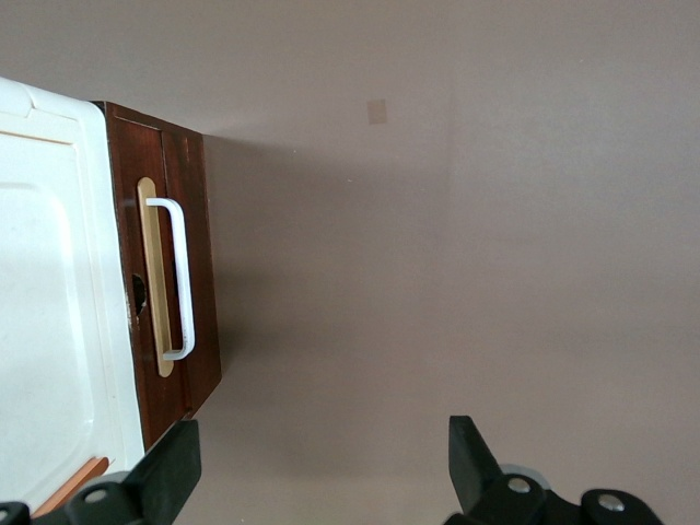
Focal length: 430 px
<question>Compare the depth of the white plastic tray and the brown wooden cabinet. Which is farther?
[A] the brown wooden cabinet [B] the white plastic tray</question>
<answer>A</answer>
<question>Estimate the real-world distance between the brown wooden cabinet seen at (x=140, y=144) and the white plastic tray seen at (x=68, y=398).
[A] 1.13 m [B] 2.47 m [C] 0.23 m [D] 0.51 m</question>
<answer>C</answer>
